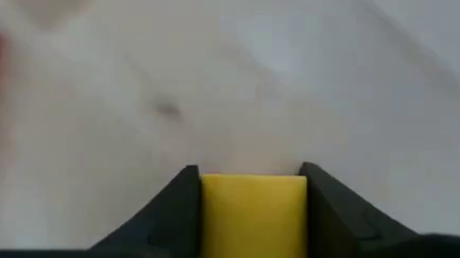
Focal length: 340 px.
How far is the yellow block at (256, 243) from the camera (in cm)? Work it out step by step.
Real size ≈ 2.7 cm
Opposite edges: (202, 243), (306, 243)
Size in the image = 306 − 202 = 104 px
Distance from the camera = focal length × real size / size in the image = 340 × 2.7 / 104 = 8.8 cm
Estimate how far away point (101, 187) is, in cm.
10.8
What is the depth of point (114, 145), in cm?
11.0
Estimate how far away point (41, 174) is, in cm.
10.8
